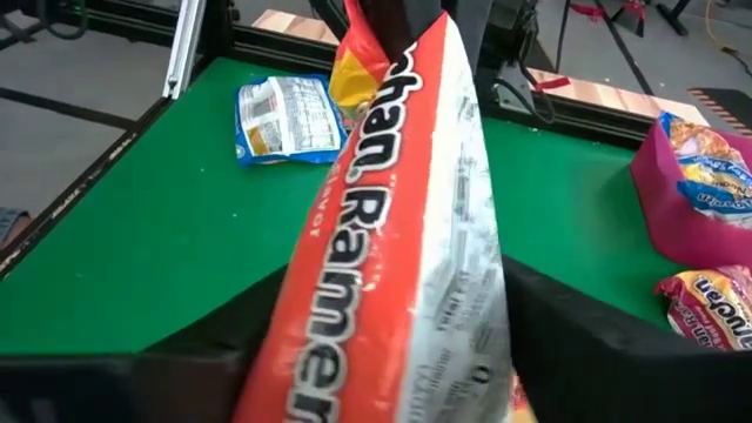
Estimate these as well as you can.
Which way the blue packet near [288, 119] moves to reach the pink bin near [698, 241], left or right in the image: right.
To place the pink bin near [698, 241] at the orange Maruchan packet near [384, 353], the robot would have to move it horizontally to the left in the image.
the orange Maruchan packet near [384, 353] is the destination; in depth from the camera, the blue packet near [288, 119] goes closer
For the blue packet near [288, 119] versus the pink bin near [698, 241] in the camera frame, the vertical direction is up.
